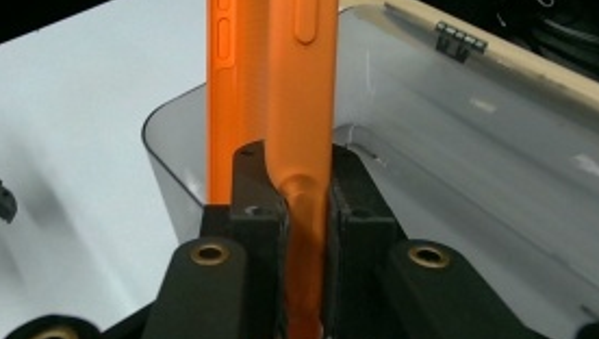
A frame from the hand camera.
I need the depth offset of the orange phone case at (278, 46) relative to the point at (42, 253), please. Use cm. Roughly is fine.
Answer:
approx. -21 centimeters
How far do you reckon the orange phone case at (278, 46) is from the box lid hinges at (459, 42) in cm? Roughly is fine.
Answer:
approx. 22 centimeters
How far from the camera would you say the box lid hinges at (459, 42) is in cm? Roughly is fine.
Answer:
approx. 27 centimeters
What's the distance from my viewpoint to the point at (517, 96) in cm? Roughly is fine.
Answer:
approx. 28 centimeters
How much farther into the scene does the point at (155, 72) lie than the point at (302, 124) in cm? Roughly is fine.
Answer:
approx. 32 centimeters
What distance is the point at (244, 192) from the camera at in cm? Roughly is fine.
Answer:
approx. 8 centimeters
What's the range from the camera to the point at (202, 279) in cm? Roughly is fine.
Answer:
approx. 6 centimeters
